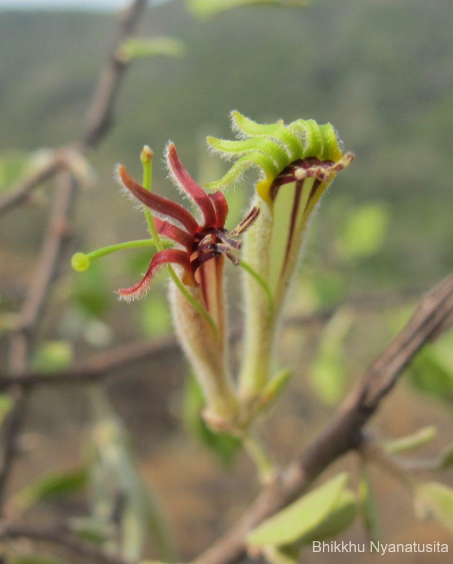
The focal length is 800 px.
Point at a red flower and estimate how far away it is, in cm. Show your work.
Location: (186, 229)
Edge pixels: (168, 144), (208, 308)
Apparent size = sqrt((208 - 168)**2 + (308 - 144)**2) = 169 px
Actual size ~ 1.6 cm
Distance = focal length * actual size / apparent size = 800 * 1.6 / 169 = 7.6 cm
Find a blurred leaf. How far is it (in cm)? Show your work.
Location: (300, 515)
Edge pixels: (252, 546), (348, 479)
Apparent size = sqrt((348 - 252)**2 + (546 - 479)**2) = 117 px
Actual size ~ 1.2 cm
Distance = focal length * actual size / apparent size = 800 * 1.2 / 117 = 8.2 cm
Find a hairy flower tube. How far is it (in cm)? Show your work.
Location: (275, 224)
Edge pixels: (250, 411), (291, 123)
Apparent size = sqrt((291 - 250)**2 + (411 - 123)**2) = 291 px
Actual size ~ 2.9 cm
Distance = focal length * actual size / apparent size = 800 * 2.9 / 291 = 8.0 cm
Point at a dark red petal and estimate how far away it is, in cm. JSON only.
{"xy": [190, 186], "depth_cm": 7.5}
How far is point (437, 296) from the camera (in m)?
0.09
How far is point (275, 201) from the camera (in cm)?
7.9
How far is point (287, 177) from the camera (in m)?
0.07
